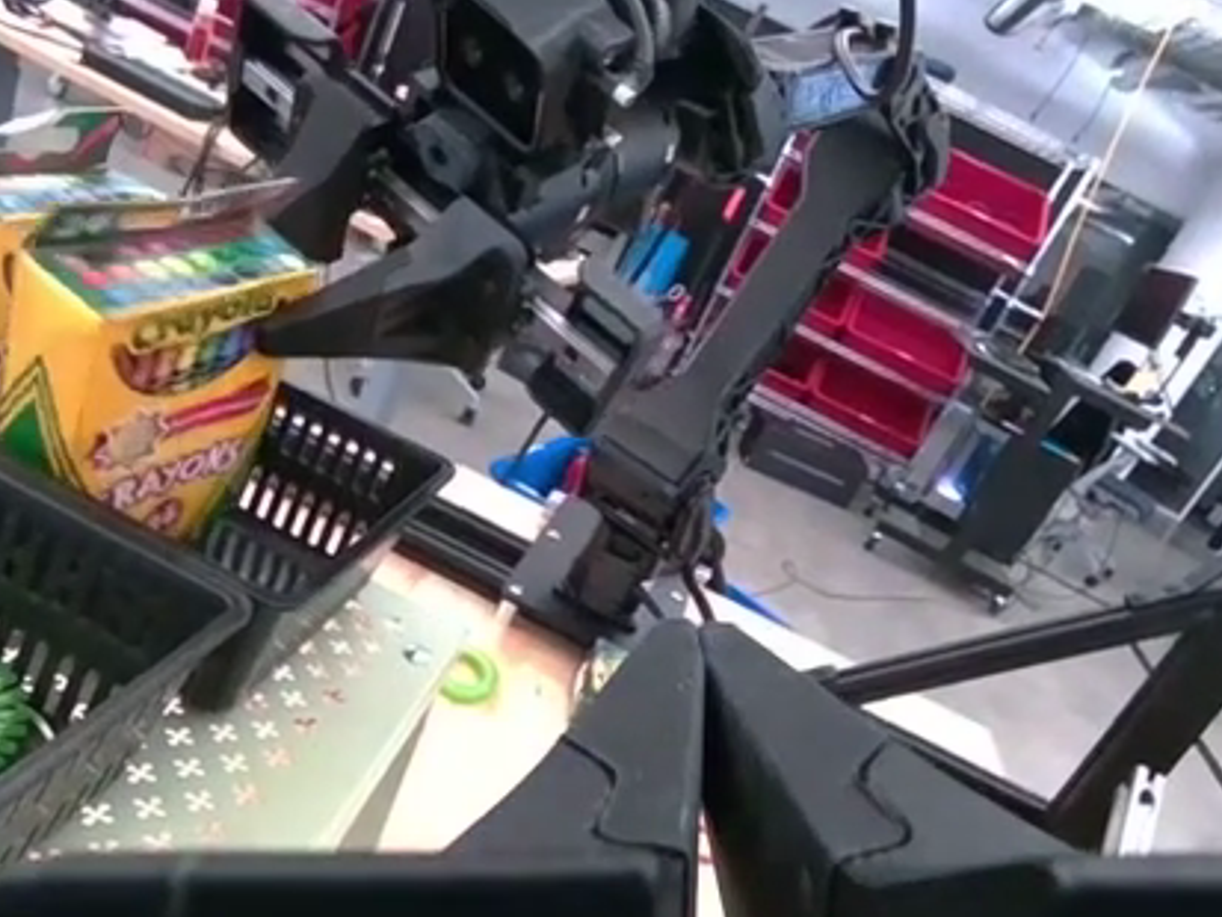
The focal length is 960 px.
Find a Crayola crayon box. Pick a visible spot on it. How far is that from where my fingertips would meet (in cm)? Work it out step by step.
Where the fingertips would meet: at (700, 673), depth ≈ 11.0 cm
Crayola crayon box: at (146, 276), depth ≈ 25.0 cm
Ahead = object depth - fingertip depth = 25.0 - 11.0 = 14.0 cm
Right of the fingertips ≈ -13.2 cm
Down from the fingertips ≈ -7.9 cm
Straight-line distance = √(ahead² + right² + down²) = √(14.0² + (-13.2)² + (-7.9)²) = 20.8 cm
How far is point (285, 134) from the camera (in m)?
0.317
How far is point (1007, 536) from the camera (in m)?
3.903
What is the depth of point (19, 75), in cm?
226.5
